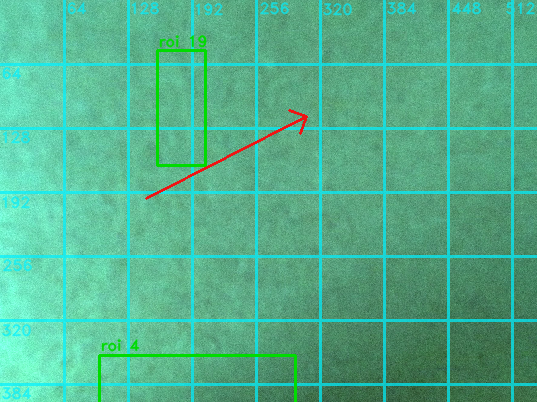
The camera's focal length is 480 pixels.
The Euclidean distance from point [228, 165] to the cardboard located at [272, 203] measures 0.6 centimeters.
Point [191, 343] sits 5.5 centimeters from the camera.
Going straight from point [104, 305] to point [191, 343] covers 1.1 centimeters.
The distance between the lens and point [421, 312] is 5.7 centimeters.
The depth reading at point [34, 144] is 4.9 centimeters.
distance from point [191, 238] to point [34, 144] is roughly 1.9 centimeters
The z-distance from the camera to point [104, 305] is 5.4 centimeters.
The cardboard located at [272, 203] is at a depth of 5.3 centimeters.
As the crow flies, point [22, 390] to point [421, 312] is 4.8 centimeters.
